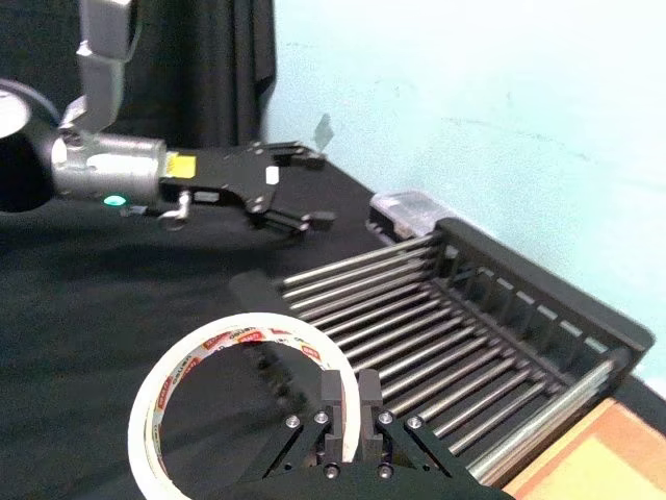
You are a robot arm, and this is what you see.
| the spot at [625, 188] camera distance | 37.8 cm. |
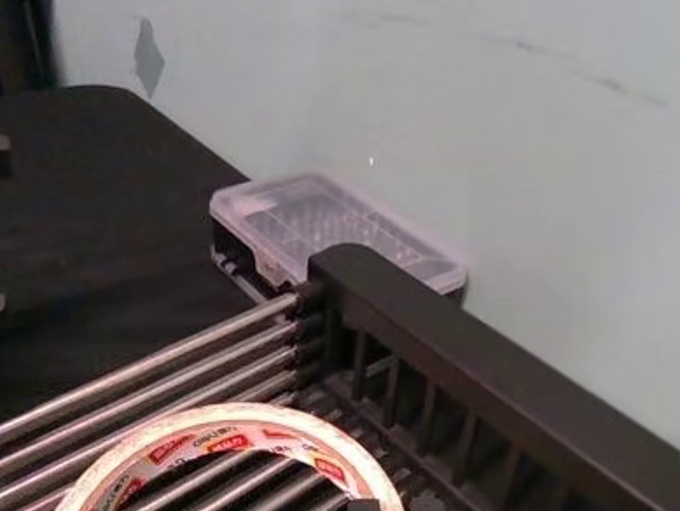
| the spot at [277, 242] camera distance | 42.3 cm. |
